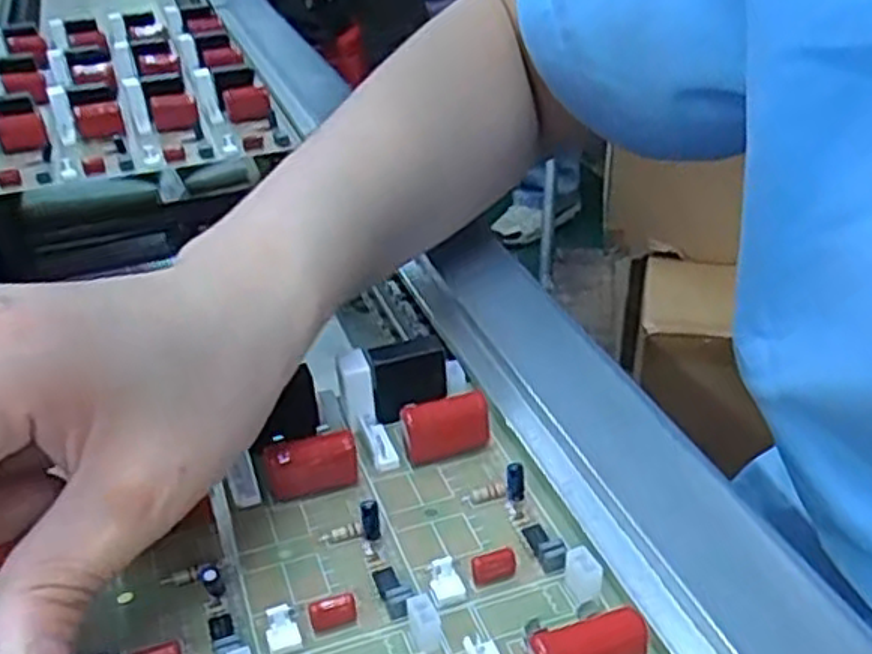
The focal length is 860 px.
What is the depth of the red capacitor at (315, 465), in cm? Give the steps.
Opposite edges: (263, 478), (357, 454)
True size ≈ 2.9 cm
Size in the image = √((357 - 263)² + (478 - 454)²) = 97 px
Depth = focal length · true size / size in the image = 860 · 2.9 / 97 = 25.7 cm
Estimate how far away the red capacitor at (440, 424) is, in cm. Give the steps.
Opposite edges: (404, 441), (489, 418)
True size ≈ 2.8 cm
Size in the image = √((489 - 404)² + (441 - 418)²) = 88 px
Depth = focal length · true size / size in the image = 860 · 2.8 / 88 = 27.4 cm
